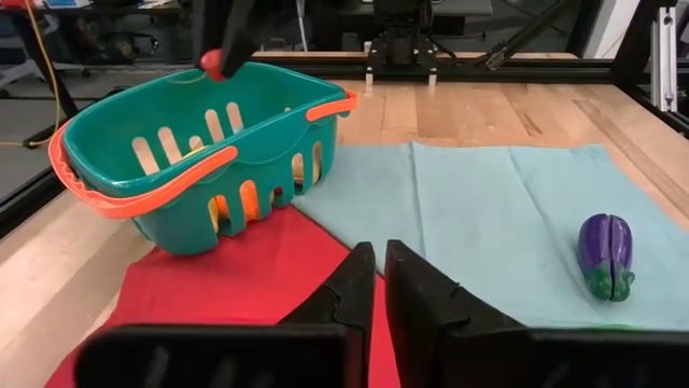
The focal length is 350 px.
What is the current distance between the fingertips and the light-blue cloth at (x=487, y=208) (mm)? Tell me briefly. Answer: 244 millimeters, roughly.
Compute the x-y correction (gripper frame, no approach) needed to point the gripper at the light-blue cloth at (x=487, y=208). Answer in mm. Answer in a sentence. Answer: It's 118 millimeters right and 64 millimeters down.
